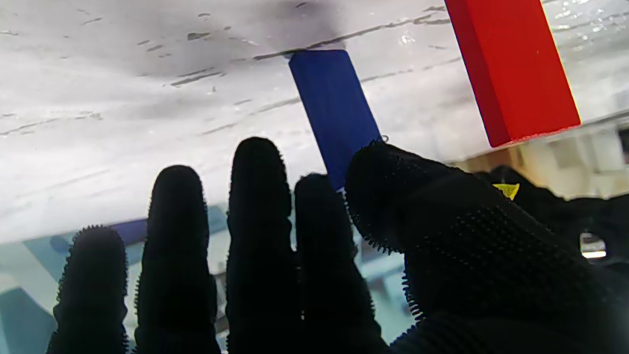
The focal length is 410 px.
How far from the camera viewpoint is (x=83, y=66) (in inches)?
3.87

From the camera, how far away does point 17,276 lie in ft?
1.733

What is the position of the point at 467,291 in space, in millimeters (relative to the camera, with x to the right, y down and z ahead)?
(24, 18, 66)

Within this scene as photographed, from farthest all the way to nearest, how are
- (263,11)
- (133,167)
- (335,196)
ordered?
(133,167) → (335,196) → (263,11)

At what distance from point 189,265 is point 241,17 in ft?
0.216

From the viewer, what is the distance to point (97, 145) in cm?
15.9

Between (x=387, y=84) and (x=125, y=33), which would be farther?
(x=387, y=84)

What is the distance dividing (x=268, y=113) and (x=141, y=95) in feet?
0.211

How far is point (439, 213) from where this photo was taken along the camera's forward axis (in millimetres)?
76

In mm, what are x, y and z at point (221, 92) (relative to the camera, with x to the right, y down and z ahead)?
(-32, -29, 142)

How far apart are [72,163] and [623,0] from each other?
0.753 ft

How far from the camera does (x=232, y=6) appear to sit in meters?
0.092

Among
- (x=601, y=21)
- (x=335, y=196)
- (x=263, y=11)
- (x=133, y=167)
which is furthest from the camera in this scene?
(x=133, y=167)

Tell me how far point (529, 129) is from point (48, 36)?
0.105 metres

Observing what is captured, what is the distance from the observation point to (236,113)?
6.67 inches

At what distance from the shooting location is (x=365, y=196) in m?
0.089

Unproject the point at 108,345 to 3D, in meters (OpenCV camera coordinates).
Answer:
(-0.056, 0.046, 0.106)

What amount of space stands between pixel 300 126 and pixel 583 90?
0.924ft

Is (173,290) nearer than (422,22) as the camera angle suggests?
Yes

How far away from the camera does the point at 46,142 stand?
14.0cm

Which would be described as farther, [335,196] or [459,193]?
[335,196]

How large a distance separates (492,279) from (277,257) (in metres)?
0.063

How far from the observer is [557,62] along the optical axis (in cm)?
9.9
